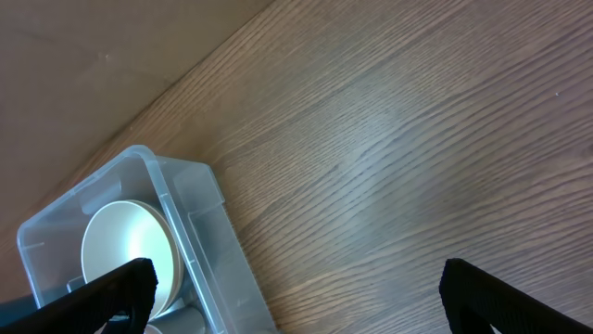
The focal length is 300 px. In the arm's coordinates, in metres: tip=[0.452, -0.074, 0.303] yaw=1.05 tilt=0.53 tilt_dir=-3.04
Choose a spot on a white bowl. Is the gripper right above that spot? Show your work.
White bowl: pixel (126, 236)
Spot straight below the gripper: (372, 191)
Offset right in the picture ≈ -0.351 m
Offset up in the picture ≈ -0.072 m
Picture right, in the arm's axes = (cos(yaw), sin(yaw)) = (cos(1.05), sin(1.05)) = (0.498, 0.867)
Picture up, in the arm's axes = (-sin(yaw), cos(yaw)) = (-0.867, 0.498)
Move = offset right × picture right + offset up × picture up = -0.351 × (0.498, 0.867) + (-0.072) × (-0.867, 0.498) = (-0.112, -0.340) m
Goal = tip + move = (0.452, -0.074) + (-0.112, -0.340) = (0.340, -0.414) m
Length of the move = √((-0.112)² + (-0.340)²) = 0.358 m
Lined up (within 0.02 m)? 0.358 ≥ 0.02, so no
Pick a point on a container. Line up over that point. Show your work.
Container: pixel (168, 182)
Spot straight below the gripper: (372, 191)
Offset right in the picture ≈ -0.220 m
Offset up in the picture ≈ 0.014 m
Picture right, in the arm's axes = (cos(yaw), sin(yaw)) = (cos(1.05), sin(1.05)) = (0.498, 0.867)
Picture up, in the arm's axes = (-sin(yaw), cos(yaw)) = (-0.867, 0.498)
Move = offset right × picture right + offset up × picture up = -0.220 × (0.498, 0.867) + 0.014 × (-0.867, 0.498) = (-0.122, -0.184) m
Goal = tip + move = (0.452, -0.074) + (-0.122, -0.184) = (0.330, -0.258) m
Length of the move = √((-0.122)² + (-0.184)²) = 0.221 m
Lined up to begin with (within 0.02 m)? 0.221 ≥ 0.02, so no
